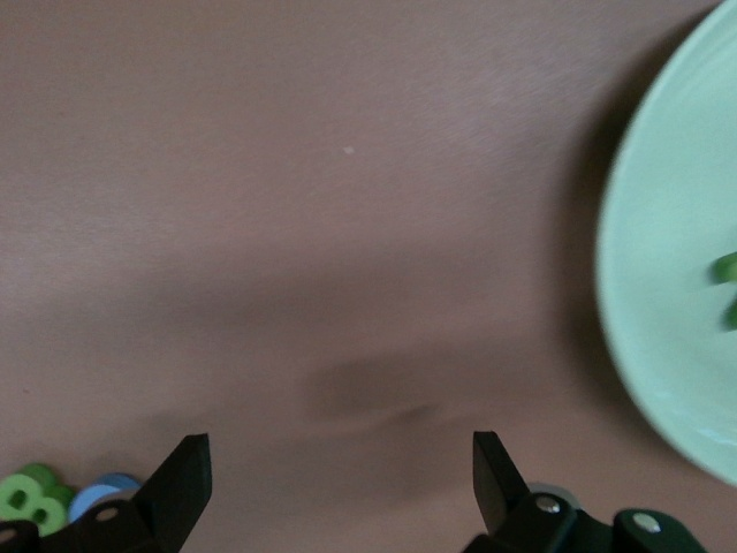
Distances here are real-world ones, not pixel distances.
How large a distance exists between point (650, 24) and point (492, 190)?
0.264ft

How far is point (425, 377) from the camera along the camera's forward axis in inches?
7.27

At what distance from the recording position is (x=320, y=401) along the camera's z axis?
18.8 cm

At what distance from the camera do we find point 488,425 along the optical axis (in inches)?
7.38

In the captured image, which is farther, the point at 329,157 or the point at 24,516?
the point at 24,516

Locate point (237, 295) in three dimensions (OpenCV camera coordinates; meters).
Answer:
(-0.054, 0.007, 0.181)

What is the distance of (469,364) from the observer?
0.183m

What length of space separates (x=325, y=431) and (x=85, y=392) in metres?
0.104

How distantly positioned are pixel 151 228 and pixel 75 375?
73mm

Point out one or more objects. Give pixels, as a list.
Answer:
- green letter [729,267]

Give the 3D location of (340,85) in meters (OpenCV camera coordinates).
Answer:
(-0.011, -0.072, 0.166)

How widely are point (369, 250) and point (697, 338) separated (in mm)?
133

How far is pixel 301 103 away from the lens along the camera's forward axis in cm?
16.8

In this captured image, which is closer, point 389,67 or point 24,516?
point 389,67

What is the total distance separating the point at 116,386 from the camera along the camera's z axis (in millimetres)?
189

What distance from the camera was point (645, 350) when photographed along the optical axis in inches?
6.59

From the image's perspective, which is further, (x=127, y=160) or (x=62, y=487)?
(x=62, y=487)

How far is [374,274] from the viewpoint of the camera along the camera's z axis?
0.178m
